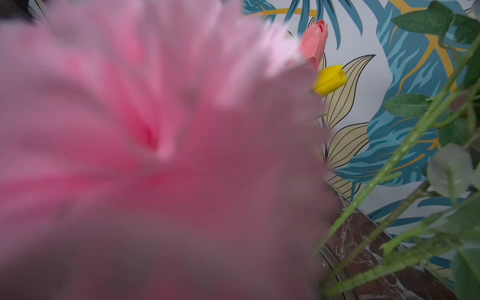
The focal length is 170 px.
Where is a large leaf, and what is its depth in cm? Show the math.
Pixel: (409, 105)
Opposite edges: (406, 94), (406, 117)
Size in the image = 117 - 94 = 23 px
Real size ≈ 1.8 cm
Depth = focal length · real size / size in the image = 170 · 1.8 / 23 = 13.3 cm
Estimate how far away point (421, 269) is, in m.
0.43
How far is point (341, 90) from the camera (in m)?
0.51
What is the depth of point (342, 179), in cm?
56.8
